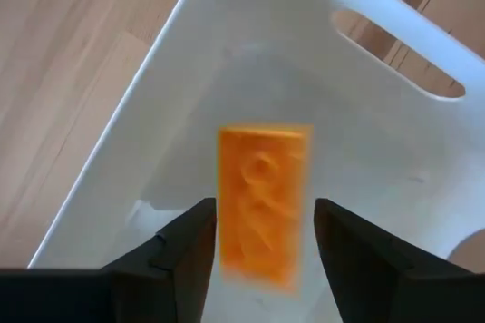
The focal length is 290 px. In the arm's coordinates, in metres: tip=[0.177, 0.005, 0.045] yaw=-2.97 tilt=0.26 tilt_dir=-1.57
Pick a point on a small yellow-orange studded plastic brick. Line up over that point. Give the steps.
Small yellow-orange studded plastic brick: at (262, 151)
Where the gripper would land: (270, 213)
Gap right in the image ≈ -0.003 m
Gap up in the image ≈ 0.024 m
Image right, in the arm's axes = (cos(yaw), sin(yaw)) = (cos(-2.97), sin(-2.97)) = (-0.985, -0.171)
Image up, in the arm's axes = (-sin(yaw), cos(yaw)) = (0.171, -0.985)
Move = gap right × image right + gap up × image up = -0.003 × (-0.985, -0.171) + 0.024 × (0.171, -0.985) = (0.007, -0.023) m
Goal = tip + move = (0.177, 0.005) + (0.007, -0.023) = (0.184, -0.018) m
Distance to move = √(0.007² + (-0.023)²) = 0.024 m
Lined up before moving (within 0.02 m)? 0.024 ≥ 0.02, so no
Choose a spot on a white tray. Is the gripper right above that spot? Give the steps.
White tray: at (421, 155)
Where the gripper would land: (270, 213)
Gap right in the image ≈ 0.097 m
Gap up in the image ≈ 0.018 m
Image right, in the arm's axes = (cos(yaw), sin(yaw)) = (cos(-2.97), sin(-2.97)) = (-0.985, -0.171)
Image up, in the arm's axes = (-sin(yaw), cos(yaw)) = (0.171, -0.985)
Move = gap right × image right + gap up × image up = 0.097 × (-0.985, -0.171) + 0.018 × (0.171, -0.985) = (-0.092, -0.034) m
Goal = tip + move = (0.177, 0.005) + (-0.092, -0.034) = (0.085, -0.029) m
Distance to move = √((-0.092)² + (-0.034)²) = 0.098 m
Lined up (within 0.02 m)? 0.098 ≥ 0.02, so no
